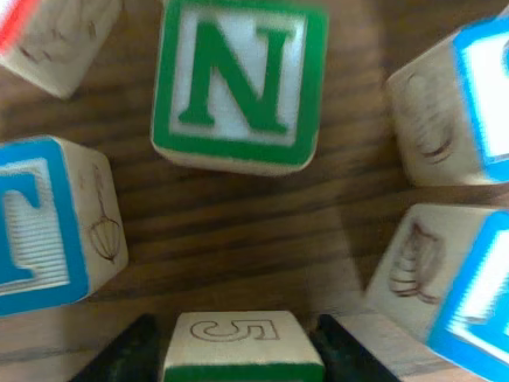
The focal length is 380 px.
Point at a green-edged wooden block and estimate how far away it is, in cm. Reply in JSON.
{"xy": [243, 365], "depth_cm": 6.8}
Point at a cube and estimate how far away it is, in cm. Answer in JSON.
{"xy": [487, 285], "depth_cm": 7.1}
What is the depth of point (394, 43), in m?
0.100
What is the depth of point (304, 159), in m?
0.069
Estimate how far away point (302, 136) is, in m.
0.069
